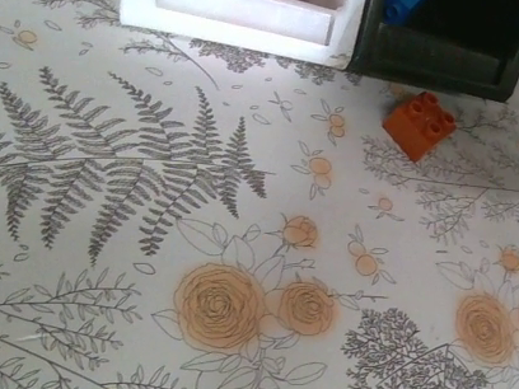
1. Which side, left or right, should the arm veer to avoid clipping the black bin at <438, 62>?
Left
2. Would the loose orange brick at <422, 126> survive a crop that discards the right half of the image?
No
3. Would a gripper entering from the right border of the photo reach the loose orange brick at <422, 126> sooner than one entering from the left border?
Yes
